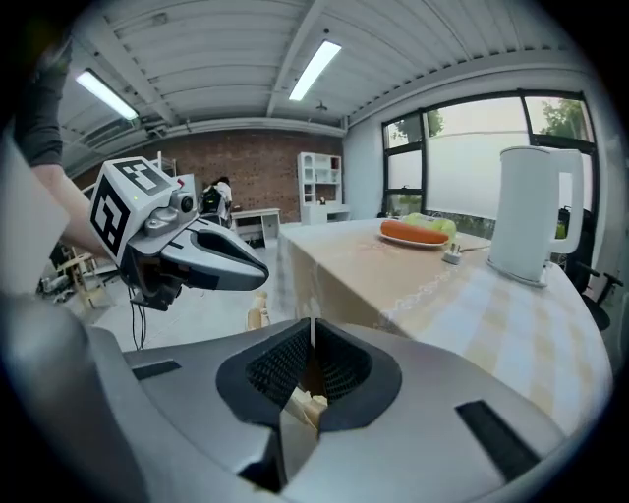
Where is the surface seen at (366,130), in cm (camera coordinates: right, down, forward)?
(109.3, -252.1, 258.1)

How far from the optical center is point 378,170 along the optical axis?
266.7 centimetres

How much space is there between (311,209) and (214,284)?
282.8 centimetres

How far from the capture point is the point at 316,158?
9.695ft

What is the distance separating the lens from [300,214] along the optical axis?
11.185ft

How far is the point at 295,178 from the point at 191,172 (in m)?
2.199

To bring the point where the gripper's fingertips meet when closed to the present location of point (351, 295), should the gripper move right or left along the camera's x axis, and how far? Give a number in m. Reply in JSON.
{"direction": "right", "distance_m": 0.054}

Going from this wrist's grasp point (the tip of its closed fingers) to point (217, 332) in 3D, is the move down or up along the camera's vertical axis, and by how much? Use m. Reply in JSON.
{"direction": "down", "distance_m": 0.570}

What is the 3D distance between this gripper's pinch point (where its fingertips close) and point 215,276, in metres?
0.088

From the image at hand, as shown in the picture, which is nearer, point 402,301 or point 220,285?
point 220,285

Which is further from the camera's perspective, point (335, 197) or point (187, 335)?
point (335, 197)

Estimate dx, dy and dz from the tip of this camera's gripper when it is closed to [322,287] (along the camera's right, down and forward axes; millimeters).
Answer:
(21, 17, 151)

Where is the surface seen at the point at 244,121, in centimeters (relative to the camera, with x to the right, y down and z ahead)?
(-132.0, -237.3, 210.9)

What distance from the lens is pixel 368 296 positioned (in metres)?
0.166

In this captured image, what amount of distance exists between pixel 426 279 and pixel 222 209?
2232mm

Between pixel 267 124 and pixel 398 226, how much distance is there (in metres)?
3.287

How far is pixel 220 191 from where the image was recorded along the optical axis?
1.740 m

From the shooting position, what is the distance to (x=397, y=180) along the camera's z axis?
253.0 centimetres

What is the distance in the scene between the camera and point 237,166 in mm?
2599

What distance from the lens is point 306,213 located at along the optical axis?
3063 mm

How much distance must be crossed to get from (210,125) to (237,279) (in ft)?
11.279

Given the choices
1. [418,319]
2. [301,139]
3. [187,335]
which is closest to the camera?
[418,319]

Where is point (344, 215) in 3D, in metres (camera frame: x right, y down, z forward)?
(0.704, -0.772, 3.439)

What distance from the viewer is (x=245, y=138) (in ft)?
8.096

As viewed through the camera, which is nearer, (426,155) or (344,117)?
(426,155)

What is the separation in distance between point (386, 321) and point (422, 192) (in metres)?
2.814

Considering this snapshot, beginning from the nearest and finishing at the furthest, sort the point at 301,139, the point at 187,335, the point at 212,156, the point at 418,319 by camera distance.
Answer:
1. the point at 418,319
2. the point at 187,335
3. the point at 212,156
4. the point at 301,139
